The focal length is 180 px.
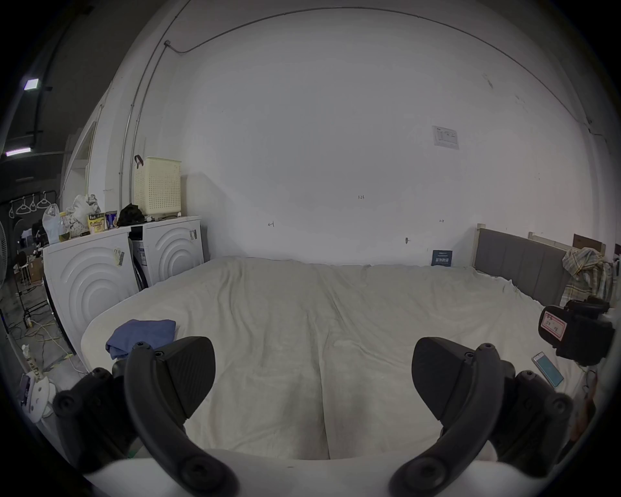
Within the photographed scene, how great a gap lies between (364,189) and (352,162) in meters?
0.20

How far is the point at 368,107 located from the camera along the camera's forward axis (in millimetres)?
1021

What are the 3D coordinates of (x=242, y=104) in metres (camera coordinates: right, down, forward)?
(-0.573, -1.210, 1.163)

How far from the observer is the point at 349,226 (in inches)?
48.51

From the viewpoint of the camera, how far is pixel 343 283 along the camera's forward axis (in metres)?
0.89

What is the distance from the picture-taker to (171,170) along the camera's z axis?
3.756 feet

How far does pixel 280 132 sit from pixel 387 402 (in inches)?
60.58

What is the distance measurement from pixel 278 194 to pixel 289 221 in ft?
0.70

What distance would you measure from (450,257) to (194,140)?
2397 millimetres

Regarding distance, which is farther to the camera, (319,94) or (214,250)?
(214,250)

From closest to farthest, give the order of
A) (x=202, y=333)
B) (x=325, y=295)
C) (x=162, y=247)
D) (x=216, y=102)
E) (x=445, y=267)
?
(x=202, y=333) < (x=325, y=295) < (x=162, y=247) < (x=445, y=267) < (x=216, y=102)

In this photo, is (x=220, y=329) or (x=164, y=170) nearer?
(x=220, y=329)

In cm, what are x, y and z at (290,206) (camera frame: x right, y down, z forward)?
(-14.2, -29.8, 128.0)

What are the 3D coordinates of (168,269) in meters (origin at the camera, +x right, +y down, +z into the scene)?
(-0.945, 0.136, 0.989)

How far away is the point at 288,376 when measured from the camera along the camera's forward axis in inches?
14.20

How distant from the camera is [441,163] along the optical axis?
1.01 meters

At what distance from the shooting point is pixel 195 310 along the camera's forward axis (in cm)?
59.1

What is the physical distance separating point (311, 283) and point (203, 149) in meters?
1.49

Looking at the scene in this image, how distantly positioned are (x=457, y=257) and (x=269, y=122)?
1.77m

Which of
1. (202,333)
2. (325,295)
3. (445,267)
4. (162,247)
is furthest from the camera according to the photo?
(445,267)

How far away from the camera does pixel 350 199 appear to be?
1.19 metres

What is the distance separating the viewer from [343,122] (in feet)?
3.55
